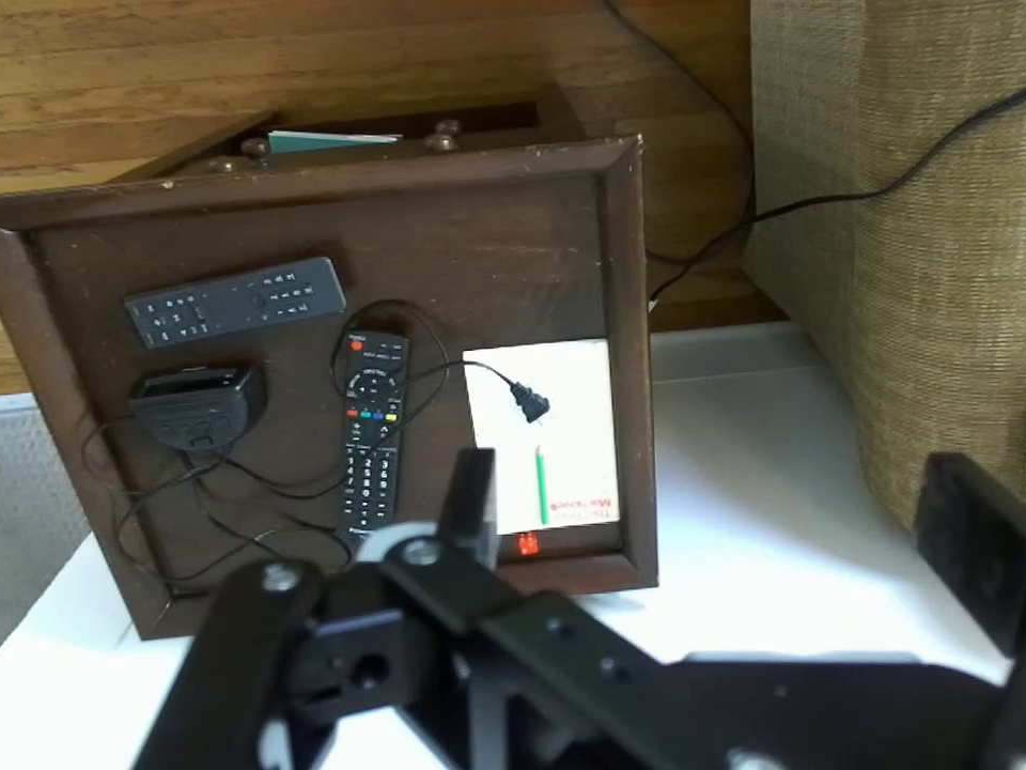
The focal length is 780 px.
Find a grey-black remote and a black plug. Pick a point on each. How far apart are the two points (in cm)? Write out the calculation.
Grey-black remote: at (236, 303), depth ~ 62.0 cm
Black plug: at (529, 403), depth ~ 68.1 cm
Difference in the image plane ~ 24.3 cm
Depth difference = 68.1 - 62.0 = 6.1 cm
Straight-line distance = sqrt(difference in the image plane**2 + depth difference**2) = sqrt(24.3**2 + 6.1**2) = 25.1 cm
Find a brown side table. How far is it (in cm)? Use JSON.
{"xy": [509, 257], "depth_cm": 63.5}
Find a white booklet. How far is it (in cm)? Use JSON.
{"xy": [573, 449], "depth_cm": 70.8}
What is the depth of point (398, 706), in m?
0.115
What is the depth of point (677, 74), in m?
1.204
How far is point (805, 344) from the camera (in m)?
1.229
